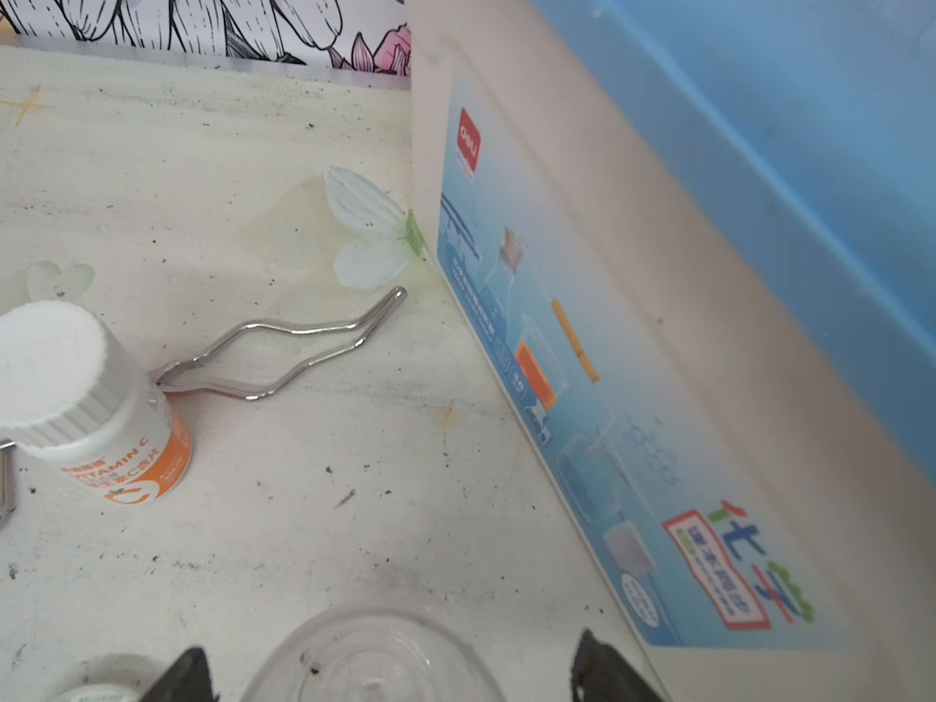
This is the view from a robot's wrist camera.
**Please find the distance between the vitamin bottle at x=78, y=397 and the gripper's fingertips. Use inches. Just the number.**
4.7

